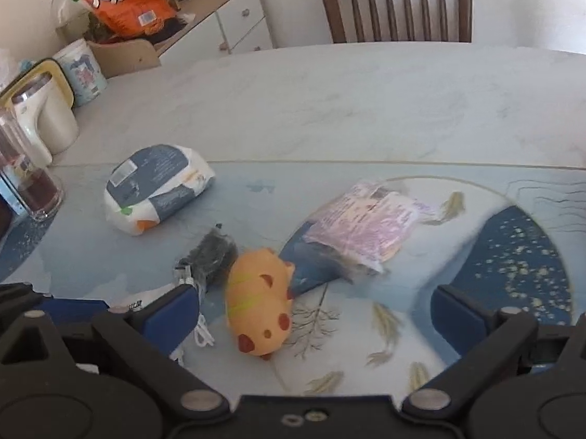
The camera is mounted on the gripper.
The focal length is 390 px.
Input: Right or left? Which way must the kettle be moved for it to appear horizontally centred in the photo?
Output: Right.
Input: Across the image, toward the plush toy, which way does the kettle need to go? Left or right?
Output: Right.
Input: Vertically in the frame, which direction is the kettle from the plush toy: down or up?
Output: Up.
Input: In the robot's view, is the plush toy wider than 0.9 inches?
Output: Yes.
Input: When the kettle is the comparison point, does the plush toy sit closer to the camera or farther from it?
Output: Closer.
